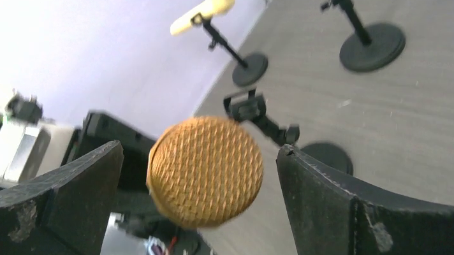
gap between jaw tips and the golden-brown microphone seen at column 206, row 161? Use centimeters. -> Approximately 4.9 centimeters.
